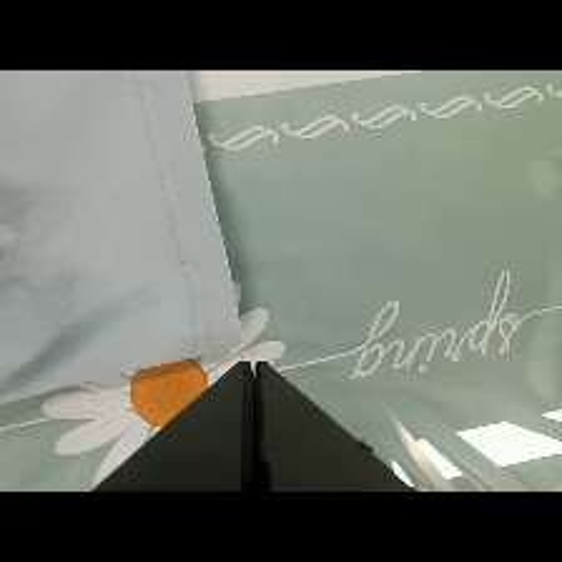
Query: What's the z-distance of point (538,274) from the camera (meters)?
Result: Looks like 0.331 m.
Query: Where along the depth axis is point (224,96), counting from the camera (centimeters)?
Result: That's 27.8 cm.
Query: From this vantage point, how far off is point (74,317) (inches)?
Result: Looks like 11.0 in.
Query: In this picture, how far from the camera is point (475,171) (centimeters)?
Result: Looks like 31.3 cm.
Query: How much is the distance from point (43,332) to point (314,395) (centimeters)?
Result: Roughly 13.8 cm in a straight line.
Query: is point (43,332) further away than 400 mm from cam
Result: No.
